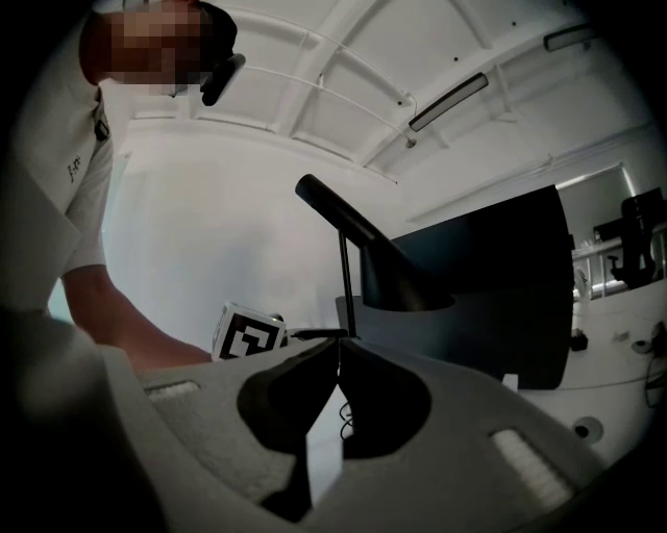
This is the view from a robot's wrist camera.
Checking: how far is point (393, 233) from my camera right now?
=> Maybe 274 centimeters.
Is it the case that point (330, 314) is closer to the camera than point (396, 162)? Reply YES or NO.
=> YES.
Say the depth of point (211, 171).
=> Roughly 146 centimeters from the viewpoint.
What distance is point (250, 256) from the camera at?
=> Depth: 150 centimeters.
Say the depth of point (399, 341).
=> I'd estimate 47 centimeters.
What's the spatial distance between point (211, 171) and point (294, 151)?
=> It's about 128 centimeters.
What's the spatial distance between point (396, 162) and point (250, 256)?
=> ~346 centimeters
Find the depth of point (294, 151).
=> Estimated at 215 centimeters.
